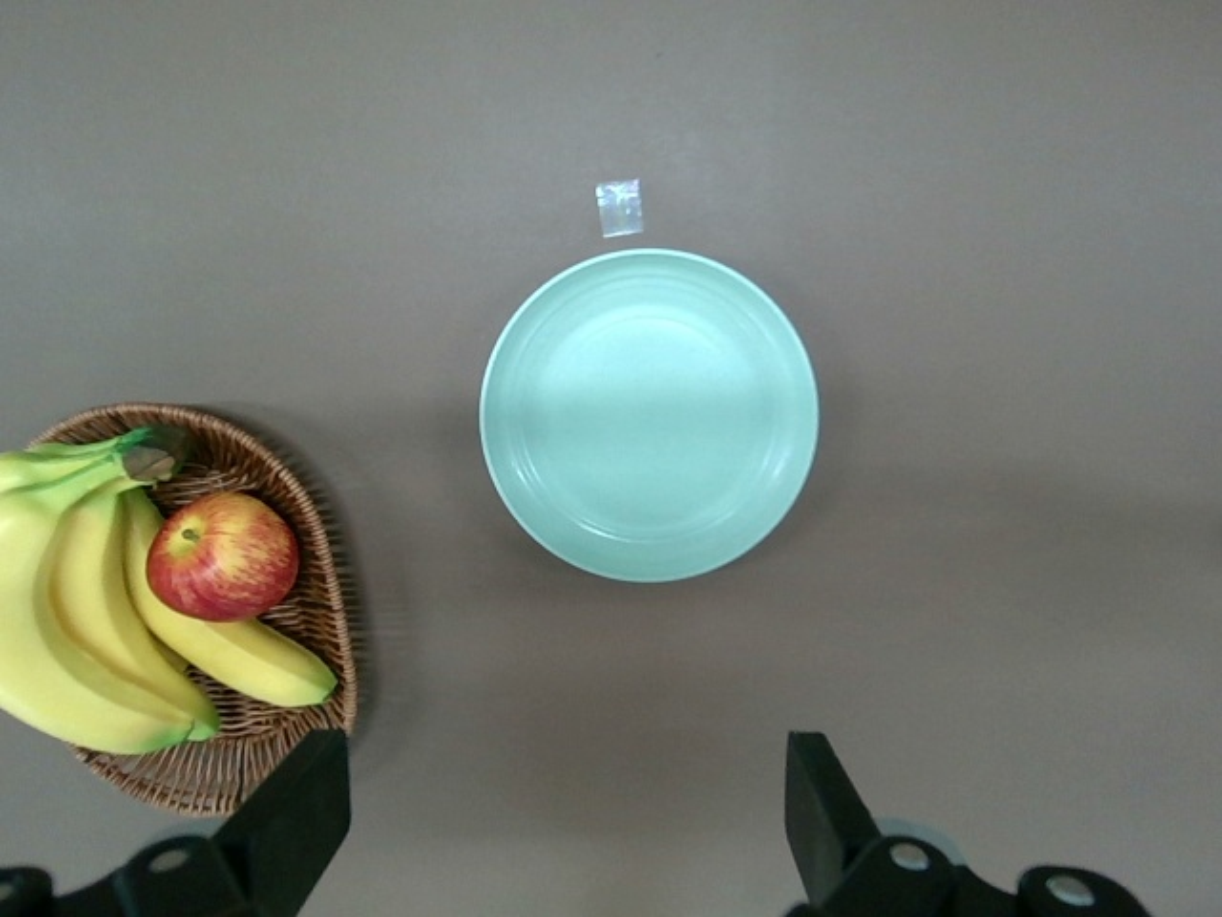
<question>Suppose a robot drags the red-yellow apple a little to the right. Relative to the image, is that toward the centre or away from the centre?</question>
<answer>toward the centre</answer>
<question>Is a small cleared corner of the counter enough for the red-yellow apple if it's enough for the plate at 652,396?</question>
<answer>yes</answer>
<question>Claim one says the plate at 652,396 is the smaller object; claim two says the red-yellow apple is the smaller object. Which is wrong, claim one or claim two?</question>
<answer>claim one</answer>
